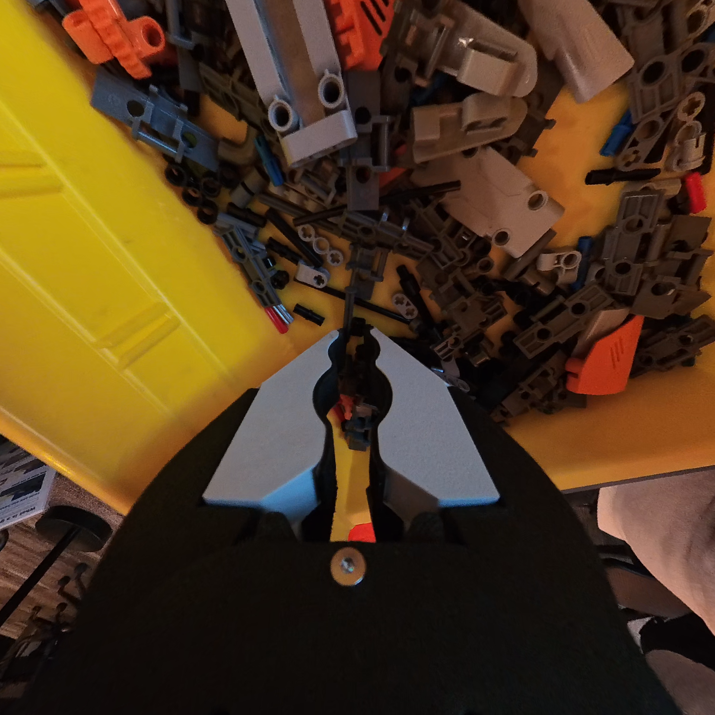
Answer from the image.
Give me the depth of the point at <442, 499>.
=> Depth: 6.4 cm.
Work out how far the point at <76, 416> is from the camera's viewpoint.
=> Roughly 7.4 cm from the viewpoint.
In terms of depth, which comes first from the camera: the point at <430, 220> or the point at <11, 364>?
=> Closer: the point at <11, 364>
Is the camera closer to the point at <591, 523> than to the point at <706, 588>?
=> no
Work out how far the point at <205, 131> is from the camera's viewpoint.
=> About 11.5 cm from the camera.
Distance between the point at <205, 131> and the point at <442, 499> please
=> Estimated: 14.9 cm.
